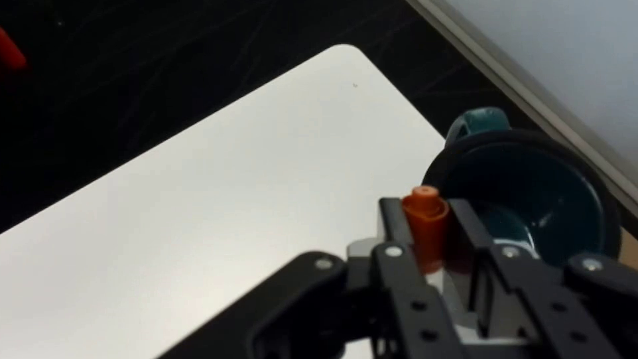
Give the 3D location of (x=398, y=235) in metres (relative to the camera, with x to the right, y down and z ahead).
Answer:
(0.023, 0.016, 0.141)

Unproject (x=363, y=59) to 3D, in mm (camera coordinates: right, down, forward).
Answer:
(38, -102, 411)

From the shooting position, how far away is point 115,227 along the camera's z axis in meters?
0.350

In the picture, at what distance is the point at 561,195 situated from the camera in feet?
0.912

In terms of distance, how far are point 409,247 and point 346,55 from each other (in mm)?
308

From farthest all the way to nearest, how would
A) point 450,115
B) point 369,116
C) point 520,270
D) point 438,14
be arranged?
point 438,14
point 450,115
point 369,116
point 520,270

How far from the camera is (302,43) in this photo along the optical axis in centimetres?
141.6

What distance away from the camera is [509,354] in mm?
92

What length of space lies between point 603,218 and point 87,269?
0.322 m

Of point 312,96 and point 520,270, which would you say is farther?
point 312,96

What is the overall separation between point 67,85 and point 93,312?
122.1cm

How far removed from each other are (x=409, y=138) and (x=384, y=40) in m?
1.116

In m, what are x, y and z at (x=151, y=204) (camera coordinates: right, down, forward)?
(-0.121, 0.018, 0.357)

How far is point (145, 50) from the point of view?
55.46 inches

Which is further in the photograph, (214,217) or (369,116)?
(369,116)

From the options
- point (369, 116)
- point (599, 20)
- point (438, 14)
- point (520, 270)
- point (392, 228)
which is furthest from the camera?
point (438, 14)

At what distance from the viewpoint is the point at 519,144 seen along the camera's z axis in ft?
0.881

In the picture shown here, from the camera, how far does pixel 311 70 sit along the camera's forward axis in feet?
1.335

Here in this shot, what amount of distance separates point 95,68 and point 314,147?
4.003 feet

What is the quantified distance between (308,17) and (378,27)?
0.210 meters

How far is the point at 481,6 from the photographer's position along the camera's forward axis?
1272 mm

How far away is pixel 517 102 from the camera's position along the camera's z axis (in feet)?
4.329

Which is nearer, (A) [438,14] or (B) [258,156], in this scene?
(B) [258,156]
